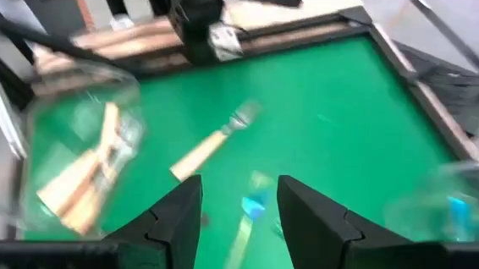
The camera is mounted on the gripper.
Q: How far ahead, along the approach direction, is the blue-handled fork at (250, 208) from the gripper fingers? Tell me briefly.
A: Around 27.7cm forward.
Q: does the tool need to go right to center on the blue-handled fork at (250, 208)
(yes/no)
A: yes
Q: Check the wrist cam and decide if the hand goes up or down to aim at the blue-handled fork at (250, 208). Tell me briefly.
A: Down from the camera's view.
